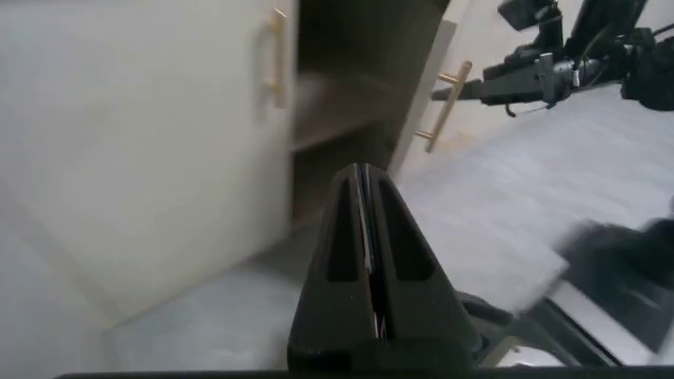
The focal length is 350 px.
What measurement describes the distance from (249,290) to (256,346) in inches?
5.95

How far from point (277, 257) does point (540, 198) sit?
3.162 feet

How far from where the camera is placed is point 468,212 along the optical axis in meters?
1.12

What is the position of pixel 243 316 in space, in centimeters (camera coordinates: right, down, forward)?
(-23.7, 31.0, 87.5)

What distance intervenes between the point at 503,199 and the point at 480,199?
96 millimetres

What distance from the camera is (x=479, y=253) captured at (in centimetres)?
105.8

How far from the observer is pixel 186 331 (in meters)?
0.82

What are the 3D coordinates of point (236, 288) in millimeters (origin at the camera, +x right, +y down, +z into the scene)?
(-268, 252, 918)

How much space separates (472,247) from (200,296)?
79.8cm

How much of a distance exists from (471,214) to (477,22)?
0.65 m

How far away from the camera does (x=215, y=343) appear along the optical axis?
818 mm

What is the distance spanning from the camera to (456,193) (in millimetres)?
1154

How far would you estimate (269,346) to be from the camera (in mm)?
838

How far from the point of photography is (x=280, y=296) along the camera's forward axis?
92.9 centimetres

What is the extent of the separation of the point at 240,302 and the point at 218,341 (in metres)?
0.11

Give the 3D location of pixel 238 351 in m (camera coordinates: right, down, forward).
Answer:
(-0.234, 0.374, 0.818)

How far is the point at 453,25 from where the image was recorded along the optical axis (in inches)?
23.01

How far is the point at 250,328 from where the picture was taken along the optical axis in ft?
2.81
